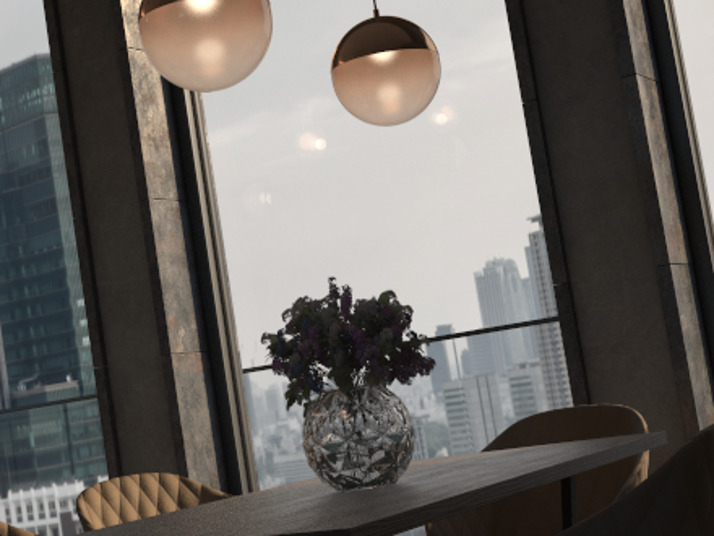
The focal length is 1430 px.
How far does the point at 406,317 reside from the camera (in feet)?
9.06

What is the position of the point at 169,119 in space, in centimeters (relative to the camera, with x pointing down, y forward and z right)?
(-59, 565, -75)

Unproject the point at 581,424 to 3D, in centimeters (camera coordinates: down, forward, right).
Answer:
(40, 375, 58)

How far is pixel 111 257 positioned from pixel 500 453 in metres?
2.67

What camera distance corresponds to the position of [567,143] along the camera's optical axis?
15.4ft

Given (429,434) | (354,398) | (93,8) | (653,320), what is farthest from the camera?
(93,8)

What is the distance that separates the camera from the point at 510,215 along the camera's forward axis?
5063mm

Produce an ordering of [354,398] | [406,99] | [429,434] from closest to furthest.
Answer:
[354,398] → [406,99] → [429,434]

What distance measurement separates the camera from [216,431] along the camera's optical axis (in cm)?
556

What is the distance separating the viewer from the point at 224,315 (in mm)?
5625

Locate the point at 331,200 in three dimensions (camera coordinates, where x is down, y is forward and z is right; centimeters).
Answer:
(-25, 540, -10)

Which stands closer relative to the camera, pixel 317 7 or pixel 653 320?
pixel 653 320

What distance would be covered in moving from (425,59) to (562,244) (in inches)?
68.1

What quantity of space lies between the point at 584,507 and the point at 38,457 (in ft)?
10.1

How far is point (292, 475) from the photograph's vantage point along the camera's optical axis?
5473 millimetres

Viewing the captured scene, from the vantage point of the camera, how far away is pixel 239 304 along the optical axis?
559 cm

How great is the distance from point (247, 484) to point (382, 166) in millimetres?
1351

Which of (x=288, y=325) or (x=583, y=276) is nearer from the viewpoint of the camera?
(x=288, y=325)

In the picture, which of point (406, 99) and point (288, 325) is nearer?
point (288, 325)

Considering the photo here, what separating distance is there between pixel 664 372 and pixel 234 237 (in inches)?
72.3

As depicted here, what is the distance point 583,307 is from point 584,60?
2.59 feet

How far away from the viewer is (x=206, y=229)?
564 centimetres

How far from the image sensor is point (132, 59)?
18.1 ft
